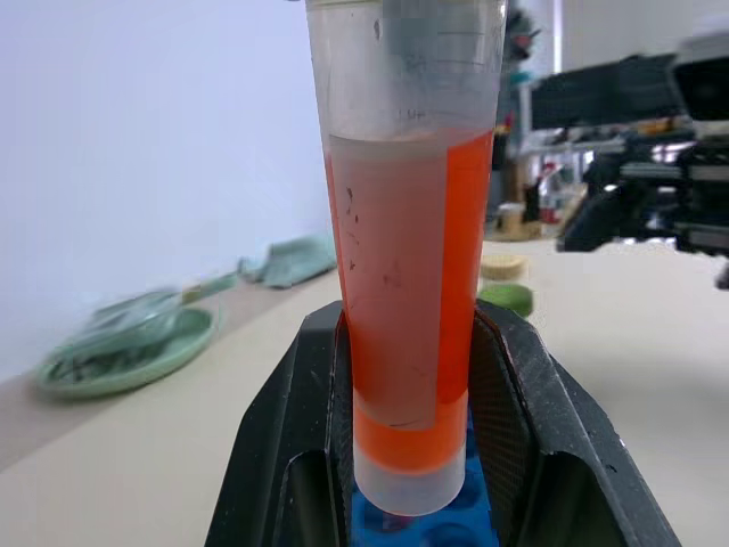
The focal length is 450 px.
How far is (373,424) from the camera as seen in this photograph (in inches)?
3.65

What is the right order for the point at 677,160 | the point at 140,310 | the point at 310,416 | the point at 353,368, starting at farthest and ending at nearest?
1. the point at 140,310
2. the point at 677,160
3. the point at 353,368
4. the point at 310,416

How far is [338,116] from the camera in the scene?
68 mm

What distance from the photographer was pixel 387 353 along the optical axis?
81 mm

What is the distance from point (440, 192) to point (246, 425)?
0.146ft

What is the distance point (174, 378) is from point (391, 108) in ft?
1.596

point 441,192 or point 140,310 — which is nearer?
point 441,192

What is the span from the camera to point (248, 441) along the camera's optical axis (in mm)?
61

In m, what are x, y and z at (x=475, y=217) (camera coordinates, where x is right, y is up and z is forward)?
(0.018, 0.009, 0.072)

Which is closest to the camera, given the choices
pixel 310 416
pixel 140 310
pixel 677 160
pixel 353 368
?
pixel 310 416

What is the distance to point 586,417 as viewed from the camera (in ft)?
0.203

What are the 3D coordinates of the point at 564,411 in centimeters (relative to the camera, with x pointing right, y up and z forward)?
(2.7, -1.9, 6.1)

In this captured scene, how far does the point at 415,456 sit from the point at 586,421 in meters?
0.041

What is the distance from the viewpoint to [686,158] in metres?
0.215

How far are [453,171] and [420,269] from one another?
0.053 feet

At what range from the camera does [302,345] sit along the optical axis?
80 mm

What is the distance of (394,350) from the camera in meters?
0.080

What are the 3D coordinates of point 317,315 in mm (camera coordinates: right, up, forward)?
(-10, -8, 91)

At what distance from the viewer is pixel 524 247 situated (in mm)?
761

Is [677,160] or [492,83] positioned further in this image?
[677,160]

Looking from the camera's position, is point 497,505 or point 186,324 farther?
point 186,324

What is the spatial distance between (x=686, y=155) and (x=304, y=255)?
60.2 cm

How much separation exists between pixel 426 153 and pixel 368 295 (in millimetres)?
26
